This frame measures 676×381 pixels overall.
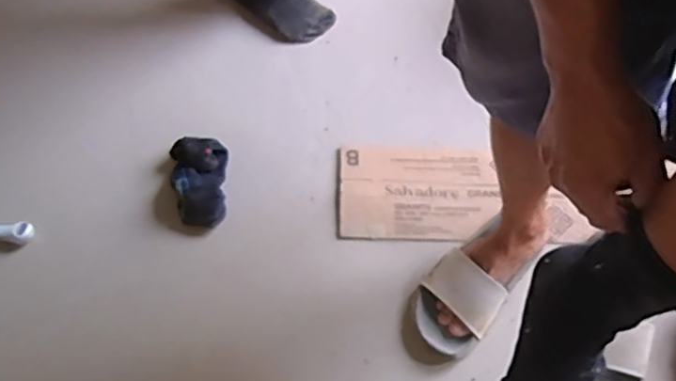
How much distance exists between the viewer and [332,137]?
102.8 centimetres

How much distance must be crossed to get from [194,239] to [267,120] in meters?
0.255

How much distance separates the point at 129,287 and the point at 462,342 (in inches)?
19.41

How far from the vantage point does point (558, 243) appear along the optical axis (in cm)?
93.5

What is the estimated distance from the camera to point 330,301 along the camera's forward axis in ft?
2.870

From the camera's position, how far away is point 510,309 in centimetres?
87.0

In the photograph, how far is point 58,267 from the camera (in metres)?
0.911

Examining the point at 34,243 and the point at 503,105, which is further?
the point at 34,243

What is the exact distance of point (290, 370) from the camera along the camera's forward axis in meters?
0.834

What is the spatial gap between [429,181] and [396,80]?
0.206 metres

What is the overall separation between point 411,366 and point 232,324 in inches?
10.25

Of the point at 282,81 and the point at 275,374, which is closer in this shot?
the point at 275,374

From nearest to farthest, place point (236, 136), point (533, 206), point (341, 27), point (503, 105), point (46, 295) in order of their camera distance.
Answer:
point (503, 105) < point (533, 206) < point (46, 295) < point (236, 136) < point (341, 27)

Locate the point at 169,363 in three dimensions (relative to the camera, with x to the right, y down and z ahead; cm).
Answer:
(-23.8, 24.5, 83.1)

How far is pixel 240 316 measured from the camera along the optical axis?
0.864m

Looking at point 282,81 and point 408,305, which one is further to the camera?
point 282,81

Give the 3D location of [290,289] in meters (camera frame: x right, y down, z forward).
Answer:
(-0.071, 0.146, 0.881)

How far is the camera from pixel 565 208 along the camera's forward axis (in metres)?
0.954

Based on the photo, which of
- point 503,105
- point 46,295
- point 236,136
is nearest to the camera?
point 503,105

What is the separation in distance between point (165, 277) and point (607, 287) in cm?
63.2

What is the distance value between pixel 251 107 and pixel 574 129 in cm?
73.0

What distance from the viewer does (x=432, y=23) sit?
114.6 cm

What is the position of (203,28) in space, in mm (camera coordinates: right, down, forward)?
(-258, -311, 1134)
